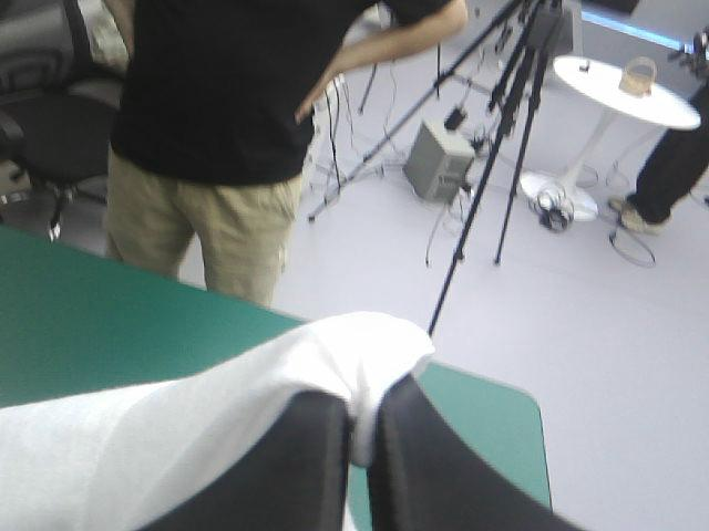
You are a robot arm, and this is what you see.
Tell me how far into the scene point 361,451 sits, measured from the camera.
A: 1.5 ft
B: 3.3 ft
C: 0.7 ft
D: 0.3 ft
D

Point 572,513 — depth?
A: 4.9 ft
B: 2.5 ft
A

Find the depth of point 331,238.
A: 7.4 ft
B: 13.7 ft
C: 4.0 ft
A

